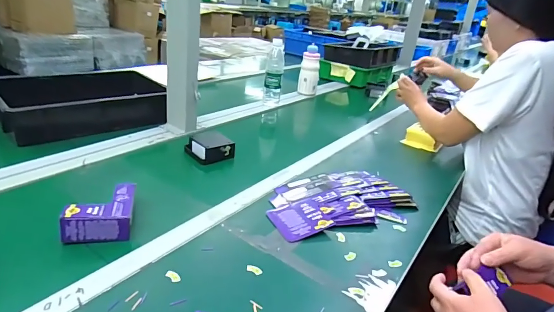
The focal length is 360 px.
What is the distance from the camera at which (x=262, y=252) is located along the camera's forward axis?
1.888 ft

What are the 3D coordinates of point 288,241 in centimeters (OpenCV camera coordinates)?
(1.9, 14.3, 60.9)

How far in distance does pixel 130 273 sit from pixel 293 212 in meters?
0.292

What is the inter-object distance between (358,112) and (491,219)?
0.843 metres

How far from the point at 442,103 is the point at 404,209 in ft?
2.596

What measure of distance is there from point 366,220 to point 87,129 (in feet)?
2.294

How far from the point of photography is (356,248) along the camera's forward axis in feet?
2.011

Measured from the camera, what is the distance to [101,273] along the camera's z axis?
503mm

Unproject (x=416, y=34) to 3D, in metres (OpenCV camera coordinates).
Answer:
(0.865, -0.757, 2.257)

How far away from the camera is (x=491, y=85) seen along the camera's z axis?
0.859 metres

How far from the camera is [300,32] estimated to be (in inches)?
85.25

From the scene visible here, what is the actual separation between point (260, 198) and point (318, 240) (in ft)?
0.486

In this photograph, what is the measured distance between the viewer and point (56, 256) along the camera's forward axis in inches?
21.15

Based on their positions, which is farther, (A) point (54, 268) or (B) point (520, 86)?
(B) point (520, 86)

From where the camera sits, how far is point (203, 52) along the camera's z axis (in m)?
2.292

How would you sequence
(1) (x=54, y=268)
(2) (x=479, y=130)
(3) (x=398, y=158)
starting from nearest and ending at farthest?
(1) (x=54, y=268)
(2) (x=479, y=130)
(3) (x=398, y=158)

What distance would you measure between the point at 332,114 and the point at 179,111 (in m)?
0.931

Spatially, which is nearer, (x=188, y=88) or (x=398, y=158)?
(x=188, y=88)

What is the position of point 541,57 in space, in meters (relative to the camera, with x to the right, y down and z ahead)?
(0.572, -0.212, 0.786)

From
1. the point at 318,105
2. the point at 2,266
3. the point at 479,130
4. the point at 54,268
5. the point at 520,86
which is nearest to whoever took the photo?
the point at 2,266

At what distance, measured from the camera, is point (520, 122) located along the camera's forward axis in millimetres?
848

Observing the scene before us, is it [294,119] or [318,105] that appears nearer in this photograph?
[294,119]

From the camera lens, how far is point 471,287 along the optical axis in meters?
0.521
